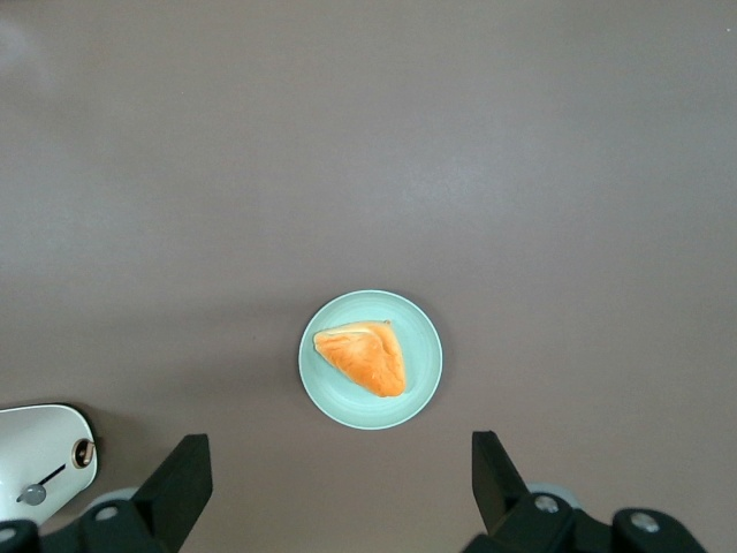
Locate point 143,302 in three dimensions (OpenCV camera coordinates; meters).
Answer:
(-0.330, 0.035, 0.632)

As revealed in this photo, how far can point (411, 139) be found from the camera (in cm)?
60.9

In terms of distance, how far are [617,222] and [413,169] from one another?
0.973 feet

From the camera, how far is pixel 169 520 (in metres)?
0.111

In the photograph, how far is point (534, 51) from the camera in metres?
0.598

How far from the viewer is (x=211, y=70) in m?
0.601

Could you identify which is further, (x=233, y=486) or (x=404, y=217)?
(x=233, y=486)

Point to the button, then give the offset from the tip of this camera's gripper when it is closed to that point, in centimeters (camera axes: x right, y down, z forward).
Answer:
[33, 494], offset (-38.0, 19.6, 35.0)

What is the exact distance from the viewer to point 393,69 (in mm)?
600

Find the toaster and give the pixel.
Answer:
(40, 451)

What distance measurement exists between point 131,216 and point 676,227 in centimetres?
76.8

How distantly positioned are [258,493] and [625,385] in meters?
0.566

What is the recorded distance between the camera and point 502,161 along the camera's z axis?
0.612 meters

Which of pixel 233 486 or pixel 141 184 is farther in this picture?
pixel 233 486

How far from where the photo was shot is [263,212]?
0.619 metres

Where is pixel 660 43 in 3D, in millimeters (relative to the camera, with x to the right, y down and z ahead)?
(390, -319, 597)

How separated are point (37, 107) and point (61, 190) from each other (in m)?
0.115

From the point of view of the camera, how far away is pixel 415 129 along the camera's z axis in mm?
608
